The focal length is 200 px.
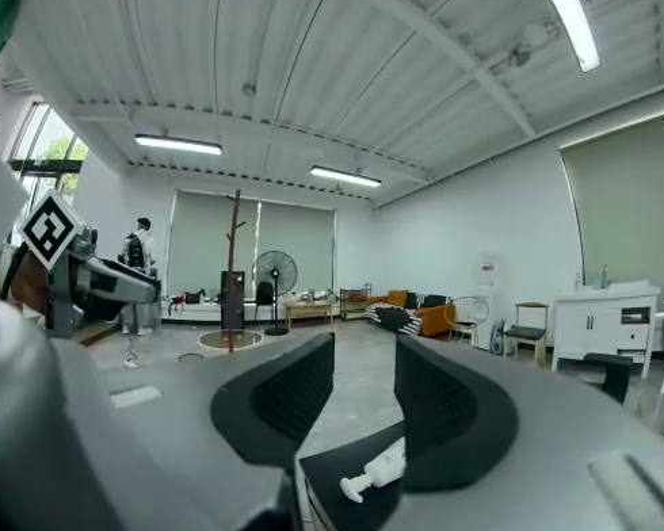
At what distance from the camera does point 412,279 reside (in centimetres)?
376.3

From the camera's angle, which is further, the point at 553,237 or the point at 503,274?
the point at 503,274

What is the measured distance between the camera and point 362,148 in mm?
2617

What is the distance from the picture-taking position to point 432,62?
1.099 metres

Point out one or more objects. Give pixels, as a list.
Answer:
- bottle [378, 470]

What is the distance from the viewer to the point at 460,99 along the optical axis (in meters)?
1.440

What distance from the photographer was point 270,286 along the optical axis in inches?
157.96

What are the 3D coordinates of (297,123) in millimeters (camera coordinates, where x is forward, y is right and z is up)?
(2152, -475, 1708)

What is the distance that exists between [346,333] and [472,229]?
2.664 metres

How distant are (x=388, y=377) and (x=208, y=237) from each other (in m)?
3.848

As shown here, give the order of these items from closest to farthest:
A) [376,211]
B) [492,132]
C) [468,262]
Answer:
1. [492,132]
2. [468,262]
3. [376,211]

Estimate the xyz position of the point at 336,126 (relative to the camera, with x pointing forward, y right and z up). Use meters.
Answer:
(2.175, 0.015, 1.704)

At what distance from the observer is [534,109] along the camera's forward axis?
1.194 metres

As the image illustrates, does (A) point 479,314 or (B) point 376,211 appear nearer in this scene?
(A) point 479,314

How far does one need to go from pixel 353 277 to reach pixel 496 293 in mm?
2996

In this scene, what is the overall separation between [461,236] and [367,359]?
2.278m

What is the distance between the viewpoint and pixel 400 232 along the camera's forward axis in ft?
13.343

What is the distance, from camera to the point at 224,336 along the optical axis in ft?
7.167
